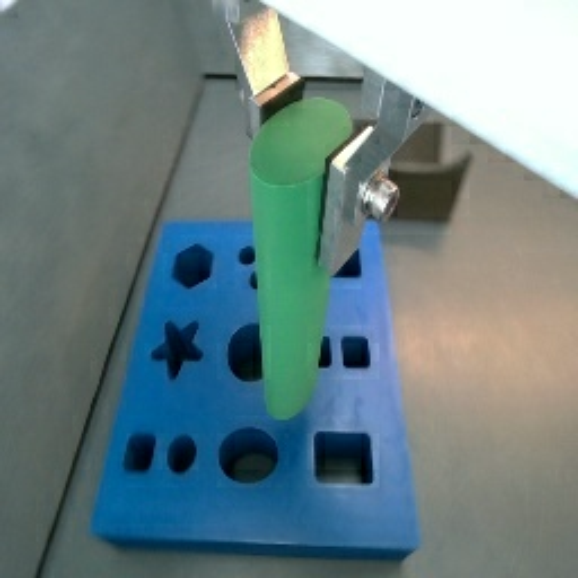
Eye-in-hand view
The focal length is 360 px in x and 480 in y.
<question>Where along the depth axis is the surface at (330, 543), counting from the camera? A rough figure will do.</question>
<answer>I'd say 0.24 m.</answer>
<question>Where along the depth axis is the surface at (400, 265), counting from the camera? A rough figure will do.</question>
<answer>I'd say 0.41 m.</answer>
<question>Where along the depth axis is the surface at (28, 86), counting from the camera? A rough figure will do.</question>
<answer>I'd say 0.36 m.</answer>
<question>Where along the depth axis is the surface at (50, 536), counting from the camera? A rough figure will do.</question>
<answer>I'd say 0.29 m.</answer>
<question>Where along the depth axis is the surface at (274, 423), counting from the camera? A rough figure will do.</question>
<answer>I'd say 0.28 m.</answer>
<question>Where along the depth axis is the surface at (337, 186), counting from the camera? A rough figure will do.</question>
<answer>I'd say 0.12 m.</answer>
